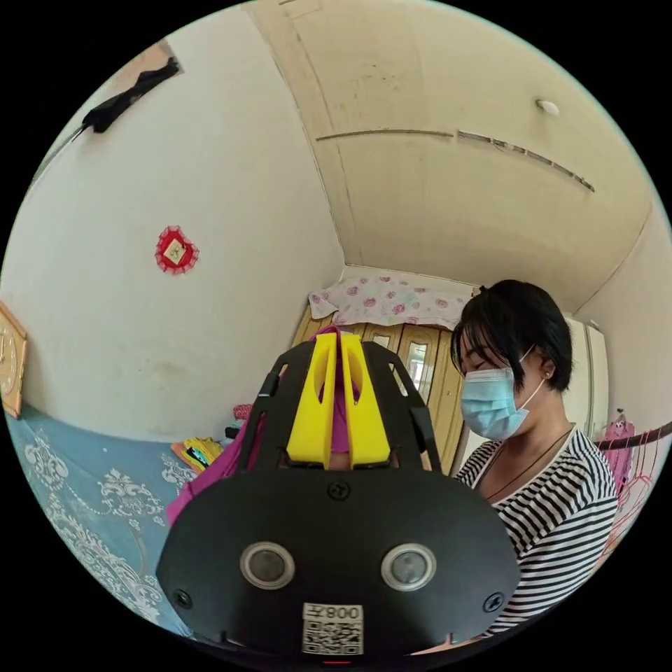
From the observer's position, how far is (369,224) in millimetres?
2484

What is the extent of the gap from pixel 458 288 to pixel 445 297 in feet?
2.806

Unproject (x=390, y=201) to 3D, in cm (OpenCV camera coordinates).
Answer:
(63.5, -173.7, 201.6)

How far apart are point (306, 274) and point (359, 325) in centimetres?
96.3

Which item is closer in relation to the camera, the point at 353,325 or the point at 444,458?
the point at 444,458

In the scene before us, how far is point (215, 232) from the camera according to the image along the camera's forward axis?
116.2 centimetres

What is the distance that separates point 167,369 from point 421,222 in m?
3.067

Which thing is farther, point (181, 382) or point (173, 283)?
point (181, 382)

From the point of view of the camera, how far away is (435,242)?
2340mm

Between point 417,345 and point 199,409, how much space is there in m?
2.369

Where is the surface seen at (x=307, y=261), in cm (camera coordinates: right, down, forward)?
(-40.2, -104.4, 240.7)

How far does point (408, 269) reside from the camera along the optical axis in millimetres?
3079

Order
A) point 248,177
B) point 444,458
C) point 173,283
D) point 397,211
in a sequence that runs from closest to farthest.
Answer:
point 173,283
point 248,177
point 444,458
point 397,211

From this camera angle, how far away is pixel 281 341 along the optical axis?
7.838 ft

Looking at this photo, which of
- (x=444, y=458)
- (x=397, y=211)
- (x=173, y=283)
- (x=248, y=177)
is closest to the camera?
(x=173, y=283)

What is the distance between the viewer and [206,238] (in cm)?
111.2

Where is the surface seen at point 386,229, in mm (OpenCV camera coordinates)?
(666, -1590, 2466)

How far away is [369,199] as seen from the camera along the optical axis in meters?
2.098

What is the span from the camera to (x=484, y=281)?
254.9cm

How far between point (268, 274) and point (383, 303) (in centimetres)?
137.7

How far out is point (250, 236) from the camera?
1.484 meters

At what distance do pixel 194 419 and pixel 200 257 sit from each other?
1312 millimetres

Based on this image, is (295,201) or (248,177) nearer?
(248,177)
